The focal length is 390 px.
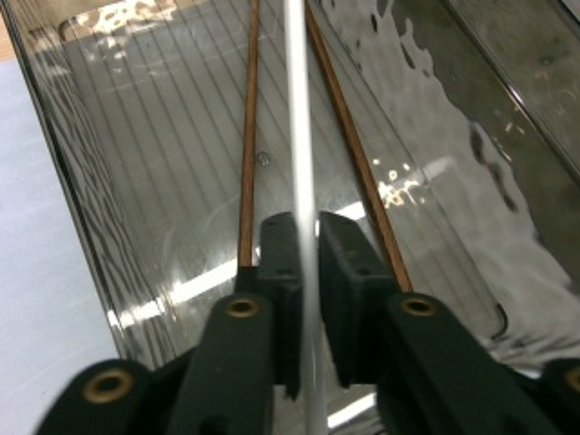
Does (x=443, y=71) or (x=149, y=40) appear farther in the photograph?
(x=149, y=40)

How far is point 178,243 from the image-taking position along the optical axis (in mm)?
187

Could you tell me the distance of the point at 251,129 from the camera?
209mm

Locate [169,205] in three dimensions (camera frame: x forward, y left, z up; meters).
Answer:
(0.192, 0.060, 0.006)

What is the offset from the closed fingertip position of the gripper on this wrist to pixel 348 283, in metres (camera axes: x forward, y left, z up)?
(-0.037, -0.007, -0.005)

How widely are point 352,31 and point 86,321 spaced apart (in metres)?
0.203

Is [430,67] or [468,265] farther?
[468,265]

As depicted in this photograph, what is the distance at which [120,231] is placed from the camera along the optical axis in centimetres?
18.3

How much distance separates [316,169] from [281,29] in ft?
0.301

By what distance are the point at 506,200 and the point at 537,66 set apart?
6.1 cm

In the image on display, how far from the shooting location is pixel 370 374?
0.256 feet

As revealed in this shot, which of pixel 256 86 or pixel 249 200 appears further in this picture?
pixel 256 86

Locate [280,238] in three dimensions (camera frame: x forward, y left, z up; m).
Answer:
(0.096, 0.003, -0.005)

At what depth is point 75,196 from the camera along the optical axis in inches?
4.62

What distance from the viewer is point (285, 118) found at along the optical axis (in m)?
0.214

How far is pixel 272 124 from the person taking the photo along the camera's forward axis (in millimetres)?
212

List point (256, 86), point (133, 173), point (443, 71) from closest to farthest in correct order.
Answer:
point (443, 71) < point (133, 173) < point (256, 86)

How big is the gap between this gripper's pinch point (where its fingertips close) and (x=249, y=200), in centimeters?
8.8

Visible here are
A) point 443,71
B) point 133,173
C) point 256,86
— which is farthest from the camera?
point 256,86

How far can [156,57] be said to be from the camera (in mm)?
219

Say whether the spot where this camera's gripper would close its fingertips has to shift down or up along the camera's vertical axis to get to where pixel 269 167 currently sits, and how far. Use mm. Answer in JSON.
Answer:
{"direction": "up", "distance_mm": 33}

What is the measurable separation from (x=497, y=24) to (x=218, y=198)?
15.4cm

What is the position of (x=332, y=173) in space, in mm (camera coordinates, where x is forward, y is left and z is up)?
(207, -22, 23)

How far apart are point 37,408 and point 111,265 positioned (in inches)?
3.45

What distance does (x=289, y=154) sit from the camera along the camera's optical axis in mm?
208

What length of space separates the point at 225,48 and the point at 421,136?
12.0cm

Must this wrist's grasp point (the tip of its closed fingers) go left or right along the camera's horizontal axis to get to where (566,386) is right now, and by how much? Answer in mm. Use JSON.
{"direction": "right", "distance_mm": 33}
